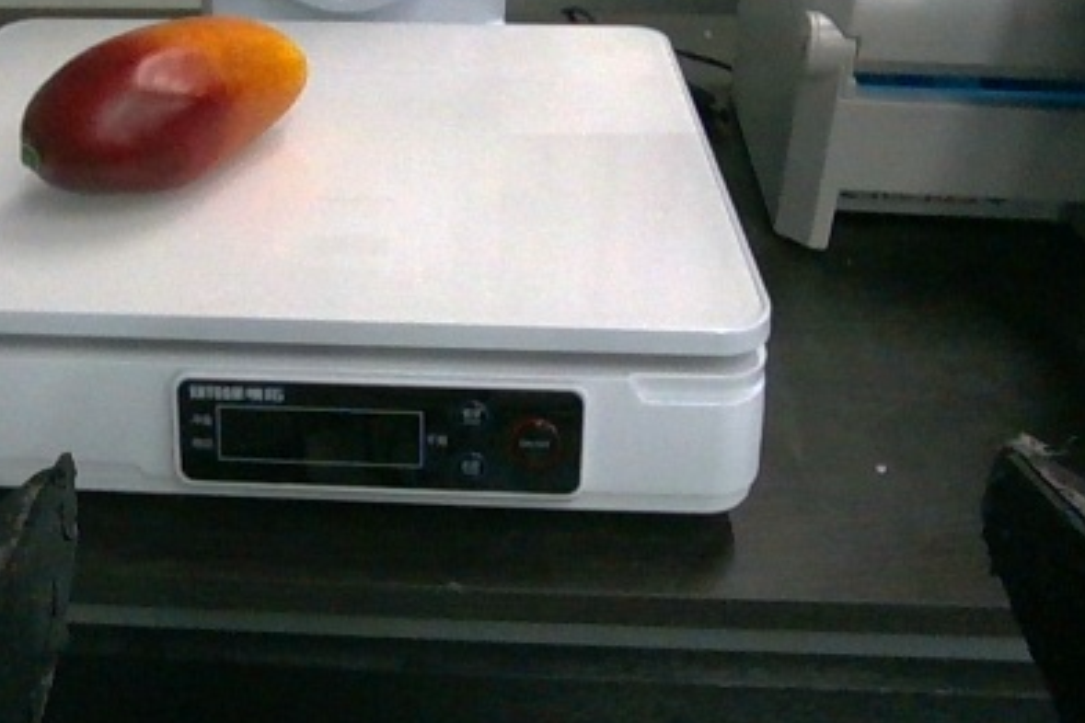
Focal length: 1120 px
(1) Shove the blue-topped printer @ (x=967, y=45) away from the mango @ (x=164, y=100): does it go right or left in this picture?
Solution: right
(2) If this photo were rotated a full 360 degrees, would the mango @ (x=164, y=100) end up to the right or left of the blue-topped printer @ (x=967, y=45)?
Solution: left
